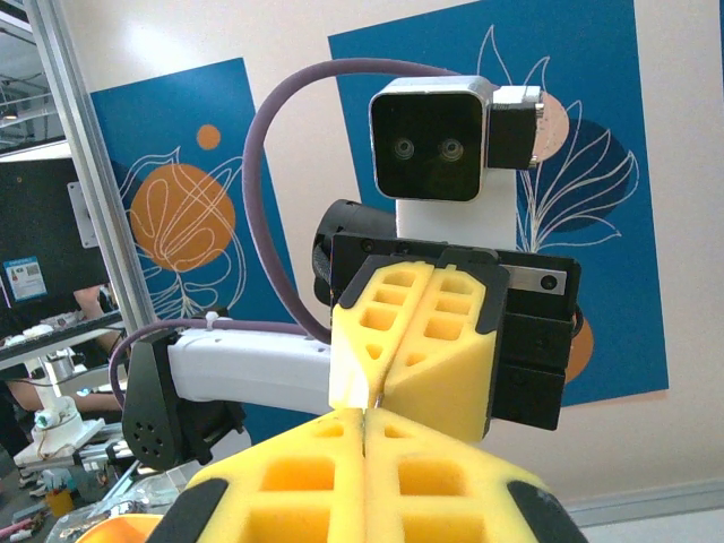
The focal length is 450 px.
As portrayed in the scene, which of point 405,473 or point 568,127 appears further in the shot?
point 568,127

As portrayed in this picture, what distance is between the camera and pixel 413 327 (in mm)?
131

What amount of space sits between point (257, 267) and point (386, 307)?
570mm

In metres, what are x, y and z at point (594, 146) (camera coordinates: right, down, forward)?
(0.336, -0.179, 0.632)

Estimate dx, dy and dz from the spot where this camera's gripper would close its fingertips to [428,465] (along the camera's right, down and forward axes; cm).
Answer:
(1.0, -0.2, -2.3)

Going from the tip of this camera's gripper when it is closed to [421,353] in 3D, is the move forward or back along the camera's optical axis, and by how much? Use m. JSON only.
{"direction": "forward", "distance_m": 0.026}

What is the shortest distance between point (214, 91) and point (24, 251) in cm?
41.5

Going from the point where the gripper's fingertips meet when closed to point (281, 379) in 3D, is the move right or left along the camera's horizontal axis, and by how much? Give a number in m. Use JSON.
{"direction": "left", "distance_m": 0.060}

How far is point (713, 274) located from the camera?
65.6 centimetres

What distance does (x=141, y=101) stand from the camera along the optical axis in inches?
25.39

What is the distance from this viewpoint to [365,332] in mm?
129

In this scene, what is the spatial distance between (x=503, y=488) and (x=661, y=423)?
0.82m

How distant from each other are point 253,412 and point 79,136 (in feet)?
1.61

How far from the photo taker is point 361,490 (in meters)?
0.06

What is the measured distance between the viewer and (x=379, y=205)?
659 millimetres

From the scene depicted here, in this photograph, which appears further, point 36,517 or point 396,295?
point 36,517

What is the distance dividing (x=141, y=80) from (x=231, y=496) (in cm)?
72.1

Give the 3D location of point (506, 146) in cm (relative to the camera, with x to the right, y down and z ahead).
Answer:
(5.4, -4.6, 16.3)

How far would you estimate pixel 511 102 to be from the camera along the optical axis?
0.16m

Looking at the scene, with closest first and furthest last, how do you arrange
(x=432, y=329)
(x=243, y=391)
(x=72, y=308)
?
(x=432, y=329)
(x=243, y=391)
(x=72, y=308)

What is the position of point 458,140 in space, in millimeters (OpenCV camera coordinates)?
(37, -48, 164)

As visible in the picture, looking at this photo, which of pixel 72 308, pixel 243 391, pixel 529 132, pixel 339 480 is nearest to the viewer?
pixel 339 480

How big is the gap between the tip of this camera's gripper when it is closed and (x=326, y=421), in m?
0.01

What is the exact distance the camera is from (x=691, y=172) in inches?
24.86

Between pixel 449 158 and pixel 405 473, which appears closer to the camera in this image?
pixel 405 473

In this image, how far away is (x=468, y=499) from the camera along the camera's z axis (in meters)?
0.06

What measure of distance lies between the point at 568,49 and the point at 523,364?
1.964 feet
